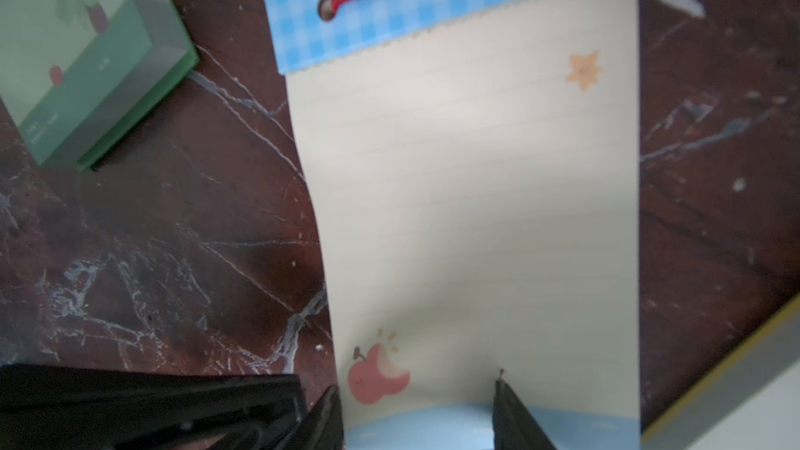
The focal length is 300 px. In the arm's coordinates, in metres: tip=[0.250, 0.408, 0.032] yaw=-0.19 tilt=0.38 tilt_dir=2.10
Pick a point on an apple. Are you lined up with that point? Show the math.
Apple: pixel (377, 379)
Going straight down, the gripper lands at: (420, 390)
Gap right in the picture: about -0.016 m
Gap up in the picture: about 0.002 m
Picture right, in the arm's axes = (cos(yaw), sin(yaw)) = (cos(-0.19), sin(-0.19)) = (0.982, -0.189)
Picture up, in the arm's axes = (-sin(yaw), cos(yaw)) = (0.189, 0.982)
Move = gap right * picture right + gap up * picture up = -0.016 * (0.982, -0.189) + 0.002 * (0.189, 0.982) = (-0.015, 0.005) m
New position = tip + move = (0.250, 0.408) + (-0.015, 0.005) = (0.235, 0.413) m
Distance to move = sqrt((-0.015)^2 + 0.005^2) = 0.016 m
Lined up (within 0.02 m)? 0.016 < 0.02, so yes
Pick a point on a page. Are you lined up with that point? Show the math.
Page: pixel (468, 135)
Going straight down, the gripper lands at: (420, 390)
Gap right in the picture: about 0.013 m
Gap up in the picture: about 0.076 m
Picture right, in the arm's axes = (cos(yaw), sin(yaw)) = (cos(-0.19), sin(-0.19)) = (0.982, -0.189)
Picture up, in the arm's axes = (-sin(yaw), cos(yaw)) = (0.189, 0.982)
Move = gap right * picture right + gap up * picture up = 0.013 * (0.982, -0.189) + 0.076 * (0.189, 0.982) = (0.027, 0.072) m
New position = tip + move = (0.250, 0.408) + (0.027, 0.072) = (0.277, 0.480) m
Distance to move = sqrt(0.027^2 + 0.072^2) = 0.077 m
Lined up (within 0.02 m)? 0.077 >= 0.02, so no
